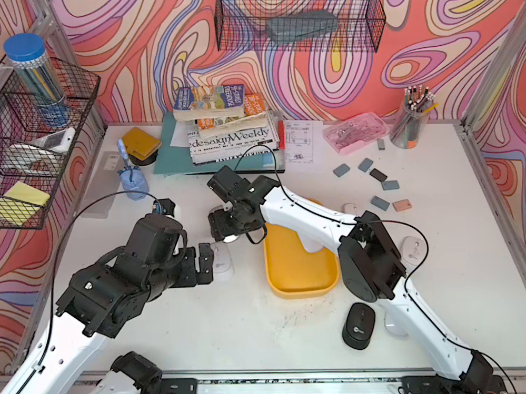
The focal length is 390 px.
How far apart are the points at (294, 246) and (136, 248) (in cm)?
48.1
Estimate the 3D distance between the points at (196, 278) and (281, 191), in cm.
21.5
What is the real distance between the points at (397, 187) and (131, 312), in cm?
79.8
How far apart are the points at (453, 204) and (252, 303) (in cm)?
59.1
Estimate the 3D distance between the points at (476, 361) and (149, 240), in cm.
59.0
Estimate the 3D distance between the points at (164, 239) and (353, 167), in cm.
70.6
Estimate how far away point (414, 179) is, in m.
1.092
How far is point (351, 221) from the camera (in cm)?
63.2
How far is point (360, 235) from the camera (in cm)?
65.2
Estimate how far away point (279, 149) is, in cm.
112.0
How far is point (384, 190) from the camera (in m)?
1.070
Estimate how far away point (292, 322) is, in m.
0.847
